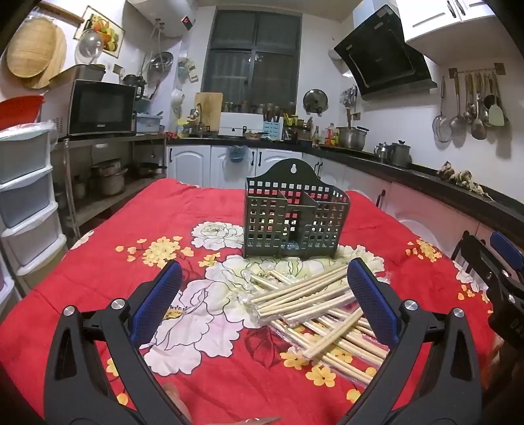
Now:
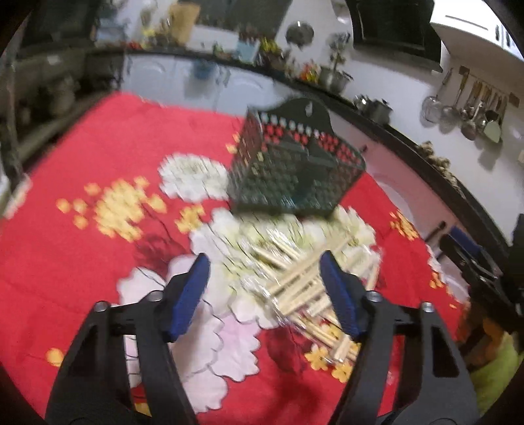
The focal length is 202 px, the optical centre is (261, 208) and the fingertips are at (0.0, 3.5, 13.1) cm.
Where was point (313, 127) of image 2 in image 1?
[304, 183]
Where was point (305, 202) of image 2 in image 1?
[303, 243]
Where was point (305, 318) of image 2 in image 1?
[284, 323]
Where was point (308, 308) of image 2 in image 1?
[286, 314]
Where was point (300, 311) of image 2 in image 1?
[279, 316]
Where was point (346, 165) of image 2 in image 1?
[334, 206]
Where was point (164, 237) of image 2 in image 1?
[188, 269]
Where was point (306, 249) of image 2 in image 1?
[300, 277]
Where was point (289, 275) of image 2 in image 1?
[276, 292]
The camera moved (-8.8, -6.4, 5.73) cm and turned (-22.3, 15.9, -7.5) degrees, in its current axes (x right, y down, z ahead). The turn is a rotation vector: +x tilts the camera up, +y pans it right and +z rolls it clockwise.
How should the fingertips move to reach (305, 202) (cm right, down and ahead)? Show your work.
In image 1: (303, 243)
Lens distortion: small
Corrected for the turn = (303, 243) rotated by (22.3, -15.9, 7.5) degrees = (246, 165)
Disparity in x = 246 - 305 = -59 px
Pixels from centre = 246 - 261 = -15 px
Depth = (focal length * move right - pixels from centre * move ahead) / disparity = (202 * (-8.8) - (-15) * 5.73) / (-59) = (-1777.6 - (-85.95)) / (-59) = -1691.65 / (-59) = 28.7 cm
Right of the camera = (x - centre x) * depth / focal length = (305 - 261) * 28.7 / 202 = 6.3 cm
Down from the camera = (y - centre y) * depth / focal length = (202 - 208) * 28.7 / 202 = -0.9 cm
From the fingertips = (right, down, depth) - fingertips = (6.3, -0.9, 28.7) - (0.0, 3.5, 13.1) = (6.3, -4.4, 15.6) cm
Between the fingers? no
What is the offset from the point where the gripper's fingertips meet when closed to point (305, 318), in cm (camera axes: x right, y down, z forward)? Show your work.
In image 1: (284, 323)
Lens distortion: significant, but it mostly cancels in the depth
Corrected for the turn = (284, 323) rotated by (22.3, -15.9, 7.5) degrees = (219, 233)
Disparity in x = 219 - 305 = -86 px
Pixels from centre = 219 - 261 = -42 px
Depth = (focal length * move right - pixels from centre * move ahead) / disparity = (202 * (-8.8) - (-42) * 5.73) / (-86) = (-1777.6 - (-240.66)) / (-86) = -1536.94 / (-86) = 17.9 cm
Right of the camera ≈ 4.4 cm
Down from the camera ≈ 11.1 cm
From the fingertips = (right, down, depth) - fingertips = (4.4, 11.1, 17.9) - (0.0, 3.5, 13.1) = (4.4, 7.6, 4.8) cm
Between the fingers? no
